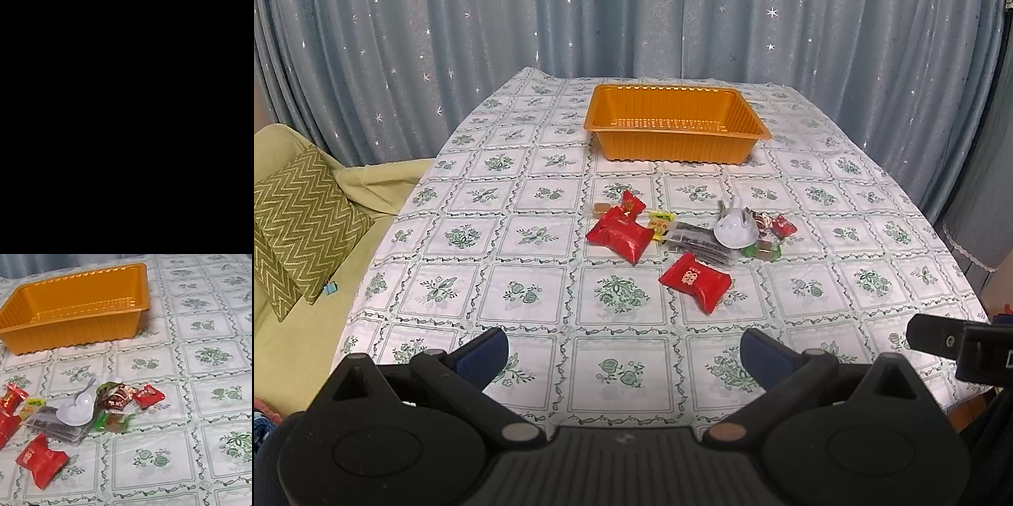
the white jelly cup at column 77, row 410 z-depth: 39.6 cm
lens-to-empty orange tray at column 72, row 327 distance: 52.2 cm
the dark packet at column 53, row 423 z-depth: 39.5 cm
line length the empty orange tray at column 72, row 327 to the spot at column 181, row 395: 21.0 cm
the dark packet at column 53, row 423 to the white jelly cup at column 77, row 410 dist: 3.2 cm
the spot at column 105, row 487 range from camera: 33.3 cm
the spot at column 242, row 504 observed depth: 28.7 cm
distance camera to the spot at column 162, row 288: 69.7 cm
